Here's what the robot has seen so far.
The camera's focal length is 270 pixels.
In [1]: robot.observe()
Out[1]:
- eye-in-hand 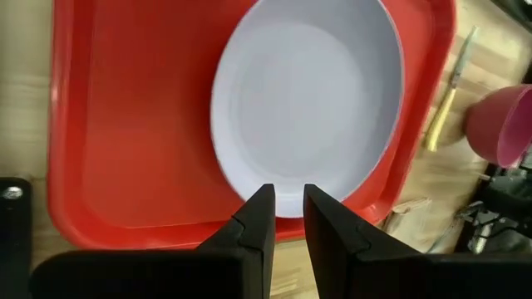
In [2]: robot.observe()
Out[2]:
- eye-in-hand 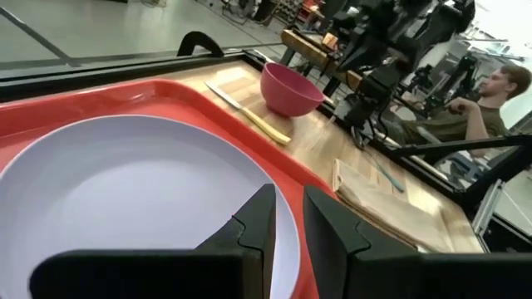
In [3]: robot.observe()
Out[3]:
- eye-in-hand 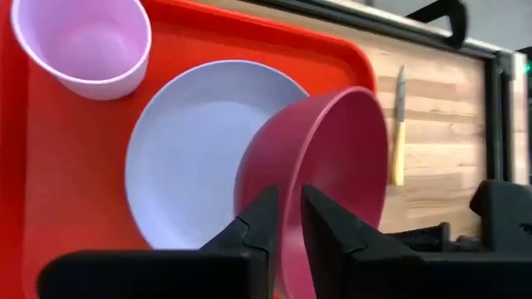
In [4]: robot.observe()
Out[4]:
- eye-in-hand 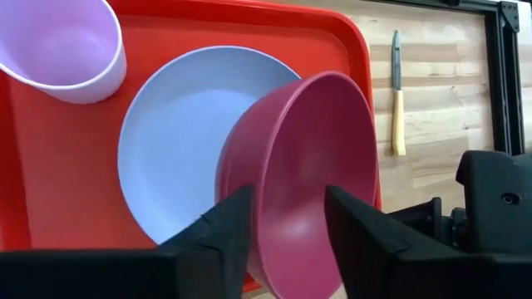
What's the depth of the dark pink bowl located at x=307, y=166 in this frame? I'd say 20.7 cm.
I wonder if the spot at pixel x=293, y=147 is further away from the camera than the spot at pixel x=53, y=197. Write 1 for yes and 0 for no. 0
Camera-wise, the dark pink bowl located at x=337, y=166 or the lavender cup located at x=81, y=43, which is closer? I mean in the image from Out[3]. Going with the dark pink bowl.
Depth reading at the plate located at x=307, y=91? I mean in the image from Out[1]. The camera is 30.7 cm from the plate located at x=307, y=91.
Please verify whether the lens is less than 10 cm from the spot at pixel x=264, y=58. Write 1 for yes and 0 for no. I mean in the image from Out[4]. 0
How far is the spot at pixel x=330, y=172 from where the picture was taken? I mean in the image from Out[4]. I'd say 21.1 cm.
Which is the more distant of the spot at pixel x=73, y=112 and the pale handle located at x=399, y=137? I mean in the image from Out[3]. The pale handle located at x=399, y=137 is further.
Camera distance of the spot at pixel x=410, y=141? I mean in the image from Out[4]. Estimated at 47.4 cm.
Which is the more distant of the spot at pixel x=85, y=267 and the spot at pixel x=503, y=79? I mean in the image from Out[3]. I'd go with the spot at pixel x=503, y=79.
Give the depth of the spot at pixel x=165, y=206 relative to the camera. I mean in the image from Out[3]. It's roughly 29.5 cm from the lens.
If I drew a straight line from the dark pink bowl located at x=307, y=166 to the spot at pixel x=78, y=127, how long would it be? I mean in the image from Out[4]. Around 24.0 cm.
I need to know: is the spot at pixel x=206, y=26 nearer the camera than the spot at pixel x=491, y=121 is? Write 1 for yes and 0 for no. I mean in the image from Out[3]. 1
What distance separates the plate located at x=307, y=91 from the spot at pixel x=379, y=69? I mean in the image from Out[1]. It comes to 10.1 cm.
